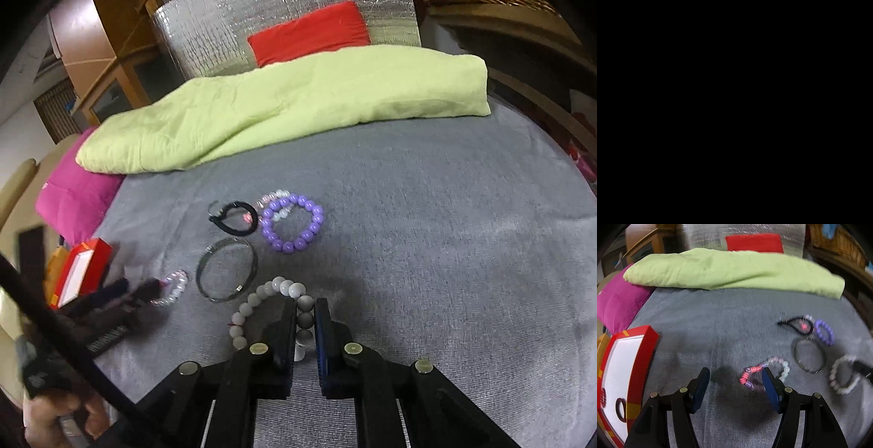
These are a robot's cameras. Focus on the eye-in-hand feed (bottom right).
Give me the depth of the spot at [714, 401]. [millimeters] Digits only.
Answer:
109
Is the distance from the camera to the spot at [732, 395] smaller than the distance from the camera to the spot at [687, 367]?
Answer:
yes
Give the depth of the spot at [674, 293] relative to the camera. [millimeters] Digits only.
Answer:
278
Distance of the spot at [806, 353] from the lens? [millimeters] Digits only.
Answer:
135
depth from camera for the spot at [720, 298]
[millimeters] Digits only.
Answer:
236
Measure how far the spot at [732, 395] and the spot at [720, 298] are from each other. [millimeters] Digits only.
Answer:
209
